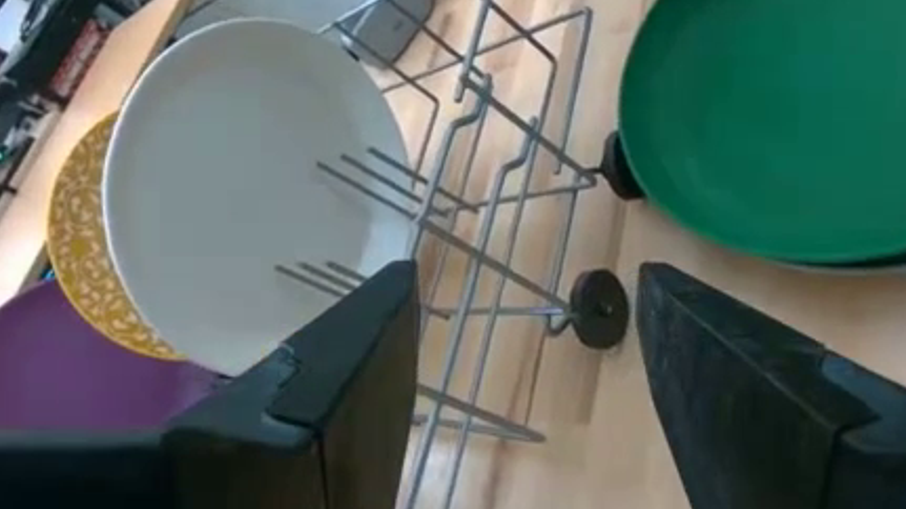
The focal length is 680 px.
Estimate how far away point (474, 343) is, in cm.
45.8
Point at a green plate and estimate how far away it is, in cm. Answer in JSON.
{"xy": [879, 78], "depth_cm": 35.0}
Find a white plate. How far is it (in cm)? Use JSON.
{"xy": [255, 102], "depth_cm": 44.6}
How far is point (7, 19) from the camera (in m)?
2.701
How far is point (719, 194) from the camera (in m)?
0.368
